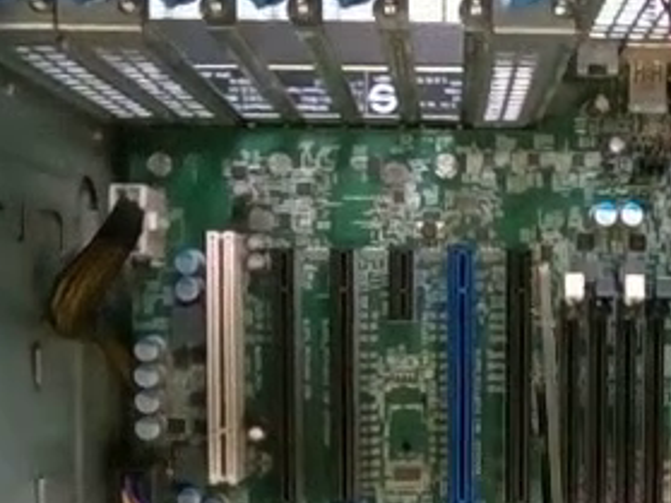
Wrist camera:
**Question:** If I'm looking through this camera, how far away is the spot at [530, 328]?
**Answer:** Maybe 32.3cm.

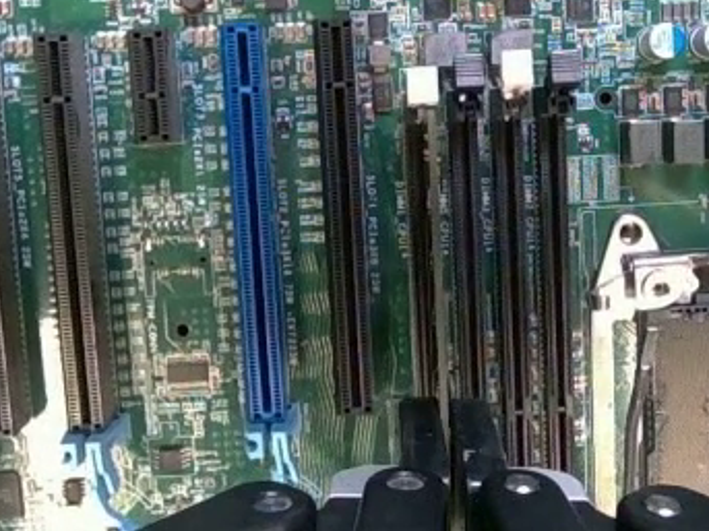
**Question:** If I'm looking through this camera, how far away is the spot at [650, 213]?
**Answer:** Maybe 19.3cm.

